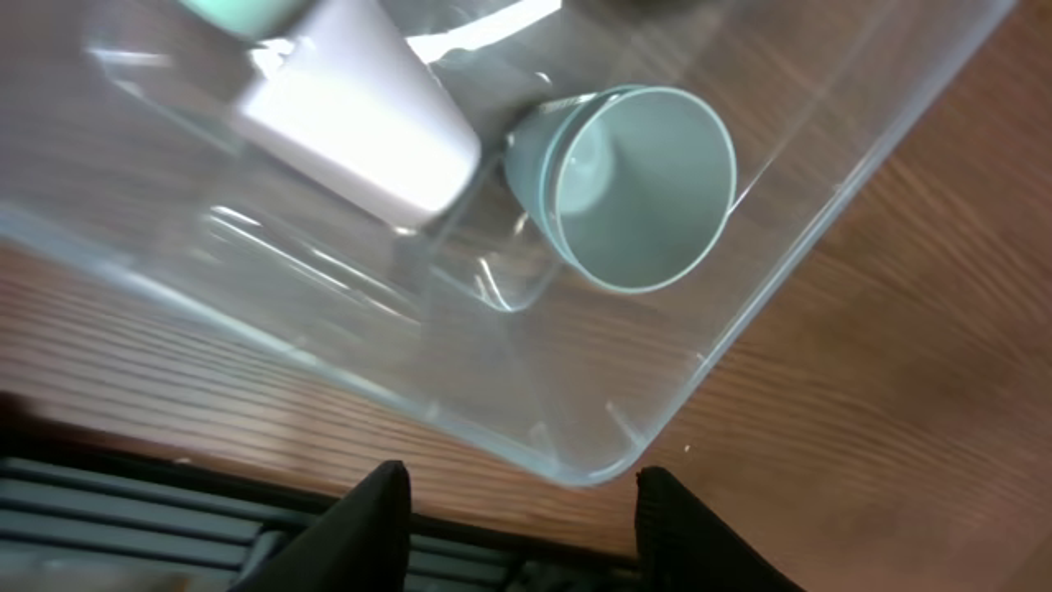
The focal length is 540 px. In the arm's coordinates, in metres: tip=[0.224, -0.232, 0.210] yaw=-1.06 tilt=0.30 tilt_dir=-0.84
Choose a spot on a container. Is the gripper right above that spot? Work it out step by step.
Container: pixel (439, 314)
Spot straight below the gripper: (412, 210)
Offset right in the picture: about 0.010 m
Offset up in the picture: about -0.063 m
Picture right, in the arm's axes = (cos(yaw), sin(yaw)) = (cos(-1.06), sin(-1.06)) = (0.489, -0.872)
Picture up, in the arm's axes = (-sin(yaw), cos(yaw)) = (0.872, 0.489)
Move = offset right * picture right + offset up * picture up = 0.010 * (0.489, -0.872) + (-0.063) * (0.872, 0.489) = (-0.050, -0.040) m
Target = tip + move = (0.224, -0.232) + (-0.050, -0.040) = (0.174, -0.272) m
Length of the move = sqrt((-0.050)^2 + (-0.040)^2) = 0.064 m
Lined up (within 0.02 m)? 0.064 >= 0.02, so no
